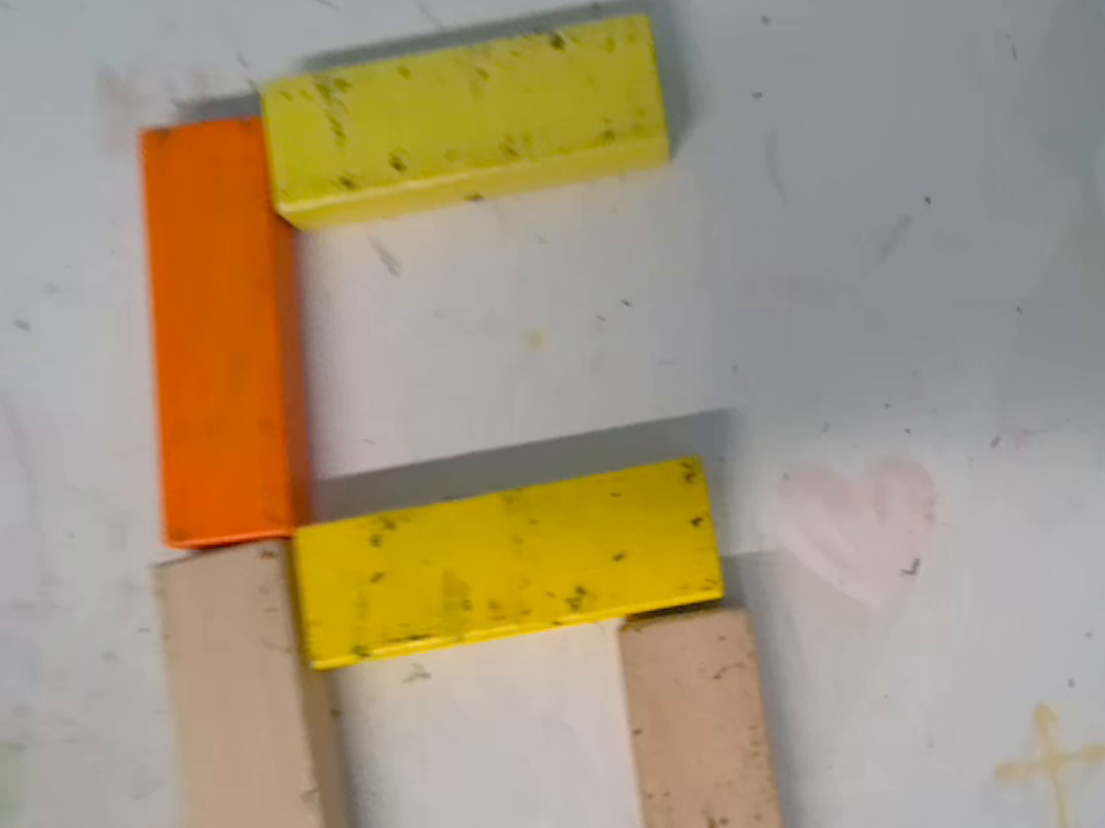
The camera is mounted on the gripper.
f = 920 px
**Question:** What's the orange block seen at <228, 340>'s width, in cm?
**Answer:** 3.2 centimetres

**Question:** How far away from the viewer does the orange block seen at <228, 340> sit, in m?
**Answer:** 0.202 metres

